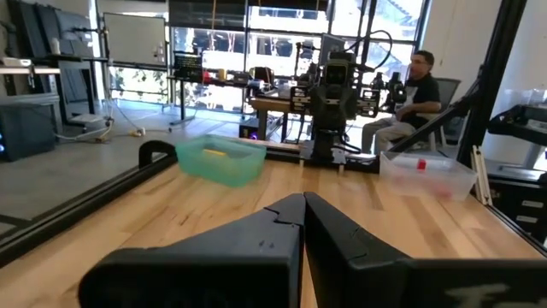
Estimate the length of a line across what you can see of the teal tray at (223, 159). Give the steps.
Actual size ~ 19.9 cm
Edges: (176, 150), (262, 169)
Apparent size = sqrt((262 - 176)**2 + (169 - 150)**2) = 88 px
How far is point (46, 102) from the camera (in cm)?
293.3
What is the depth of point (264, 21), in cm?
391.8
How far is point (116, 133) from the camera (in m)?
3.652
